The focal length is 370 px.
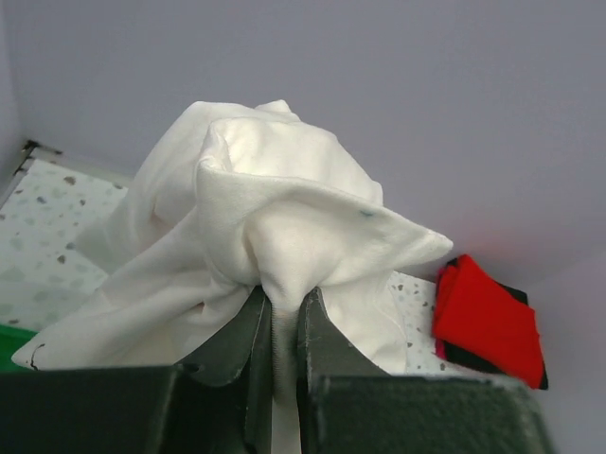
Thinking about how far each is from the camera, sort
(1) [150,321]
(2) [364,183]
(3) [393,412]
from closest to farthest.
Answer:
(3) [393,412], (1) [150,321], (2) [364,183]

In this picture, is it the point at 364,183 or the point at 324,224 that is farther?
the point at 364,183

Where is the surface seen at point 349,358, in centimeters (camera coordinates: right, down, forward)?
(0.9, 2.7, 7.7)

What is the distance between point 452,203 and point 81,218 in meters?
0.67

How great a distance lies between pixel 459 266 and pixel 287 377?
32.64 inches

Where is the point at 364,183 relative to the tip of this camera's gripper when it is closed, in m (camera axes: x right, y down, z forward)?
(0.033, -0.045, 0.018)

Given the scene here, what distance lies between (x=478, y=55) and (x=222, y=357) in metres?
0.55

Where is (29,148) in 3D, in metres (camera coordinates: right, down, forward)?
(-0.480, -0.141, 0.626)

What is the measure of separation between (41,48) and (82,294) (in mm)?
349

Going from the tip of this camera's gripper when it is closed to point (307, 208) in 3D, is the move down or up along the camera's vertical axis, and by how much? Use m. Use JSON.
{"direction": "up", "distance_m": 0.032}

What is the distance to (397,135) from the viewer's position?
0.60 meters

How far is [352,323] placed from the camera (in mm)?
144

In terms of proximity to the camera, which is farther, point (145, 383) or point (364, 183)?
point (364, 183)

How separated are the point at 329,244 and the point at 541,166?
0.67 m

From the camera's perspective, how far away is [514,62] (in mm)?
501

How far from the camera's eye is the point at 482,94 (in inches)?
21.15

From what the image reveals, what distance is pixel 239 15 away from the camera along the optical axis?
460mm

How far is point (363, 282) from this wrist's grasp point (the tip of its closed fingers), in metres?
0.03

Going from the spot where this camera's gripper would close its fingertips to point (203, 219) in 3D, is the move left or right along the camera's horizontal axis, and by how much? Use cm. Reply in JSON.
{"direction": "left", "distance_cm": 2.6}

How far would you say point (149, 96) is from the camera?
558 millimetres

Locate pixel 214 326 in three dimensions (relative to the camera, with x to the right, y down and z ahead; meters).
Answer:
(-0.034, 0.035, 0.133)

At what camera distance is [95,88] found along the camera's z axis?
1.800 feet

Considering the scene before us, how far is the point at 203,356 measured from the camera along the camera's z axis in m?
0.08

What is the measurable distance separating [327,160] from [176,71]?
46.1cm

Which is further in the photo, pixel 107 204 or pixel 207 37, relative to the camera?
pixel 107 204

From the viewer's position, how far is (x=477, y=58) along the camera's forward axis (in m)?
0.50

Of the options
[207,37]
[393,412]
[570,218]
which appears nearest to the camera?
[393,412]
